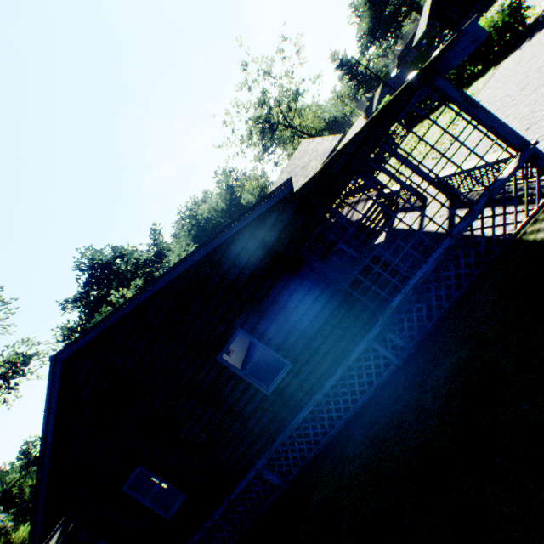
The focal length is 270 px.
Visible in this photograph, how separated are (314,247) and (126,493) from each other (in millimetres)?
13086

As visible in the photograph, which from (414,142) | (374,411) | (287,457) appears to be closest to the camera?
(374,411)

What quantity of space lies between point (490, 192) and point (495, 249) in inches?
47.5

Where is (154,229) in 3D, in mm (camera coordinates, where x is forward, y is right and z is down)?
(53812, -23291, -8324)

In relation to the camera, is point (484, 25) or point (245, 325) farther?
point (484, 25)

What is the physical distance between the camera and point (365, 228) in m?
17.1

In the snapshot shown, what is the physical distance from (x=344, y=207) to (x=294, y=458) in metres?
20.1

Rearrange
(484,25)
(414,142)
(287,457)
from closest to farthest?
(287,457), (484,25), (414,142)

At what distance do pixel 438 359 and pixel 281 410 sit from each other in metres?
3.79

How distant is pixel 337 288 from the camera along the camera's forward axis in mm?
6160

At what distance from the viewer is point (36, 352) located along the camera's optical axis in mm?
27000

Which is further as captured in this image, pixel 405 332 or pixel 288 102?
pixel 288 102

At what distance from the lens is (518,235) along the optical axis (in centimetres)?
565

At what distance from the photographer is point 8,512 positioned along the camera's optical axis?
43219 millimetres

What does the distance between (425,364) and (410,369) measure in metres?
0.41

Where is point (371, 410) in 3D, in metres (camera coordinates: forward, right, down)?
(6.25, 2.28, 3.20)

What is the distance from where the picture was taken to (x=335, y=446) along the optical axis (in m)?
6.58

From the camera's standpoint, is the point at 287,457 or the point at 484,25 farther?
the point at 484,25

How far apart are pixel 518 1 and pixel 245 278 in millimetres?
19027

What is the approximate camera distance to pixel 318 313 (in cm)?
625

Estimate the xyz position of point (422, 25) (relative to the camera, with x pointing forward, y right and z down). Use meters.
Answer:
(40.19, 22.29, -36.48)

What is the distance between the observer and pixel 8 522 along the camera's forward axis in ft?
131

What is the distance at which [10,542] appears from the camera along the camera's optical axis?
39219 mm
